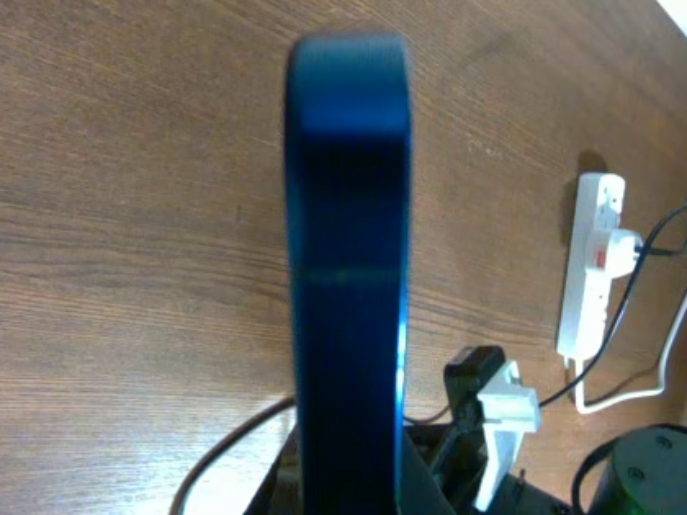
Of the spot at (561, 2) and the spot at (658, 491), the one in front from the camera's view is the spot at (658, 491).
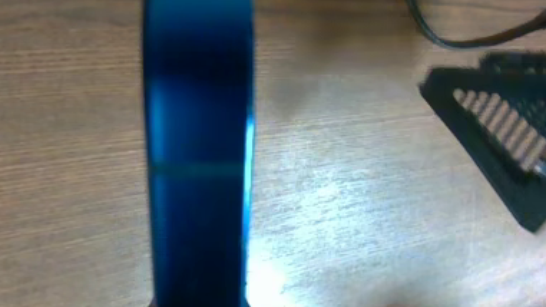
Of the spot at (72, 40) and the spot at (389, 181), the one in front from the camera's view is the spot at (72, 40).
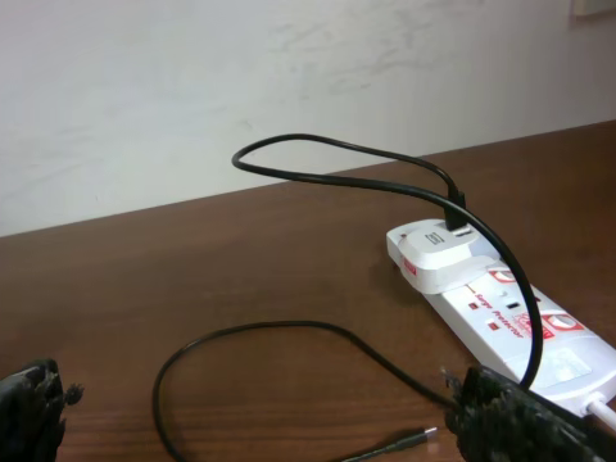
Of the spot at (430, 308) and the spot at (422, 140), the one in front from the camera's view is the spot at (430, 308).
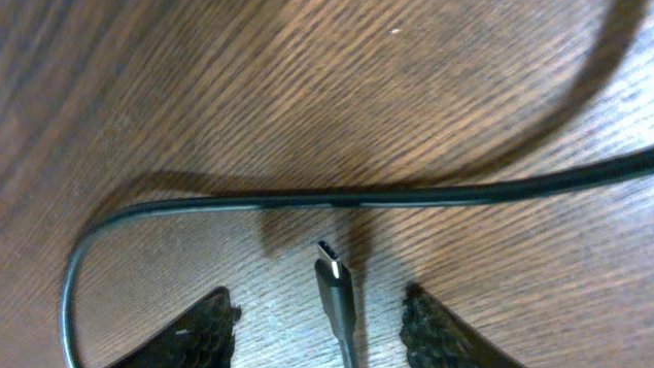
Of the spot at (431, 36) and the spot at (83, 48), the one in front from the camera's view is the spot at (431, 36).
